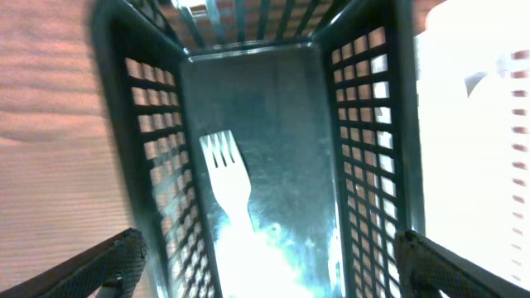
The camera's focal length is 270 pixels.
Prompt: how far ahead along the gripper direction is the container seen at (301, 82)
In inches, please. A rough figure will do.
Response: roughly 5 inches

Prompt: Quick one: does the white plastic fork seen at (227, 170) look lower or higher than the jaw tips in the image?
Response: higher

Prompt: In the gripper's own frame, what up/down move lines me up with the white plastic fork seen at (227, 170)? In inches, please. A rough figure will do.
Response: 1 inch down

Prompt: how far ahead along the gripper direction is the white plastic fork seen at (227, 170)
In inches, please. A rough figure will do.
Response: roughly 4 inches

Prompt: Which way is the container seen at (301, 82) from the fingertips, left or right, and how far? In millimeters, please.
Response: 25 millimeters right

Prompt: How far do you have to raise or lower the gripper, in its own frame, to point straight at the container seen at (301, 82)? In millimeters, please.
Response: 30 millimeters up

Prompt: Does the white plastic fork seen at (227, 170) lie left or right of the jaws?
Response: left

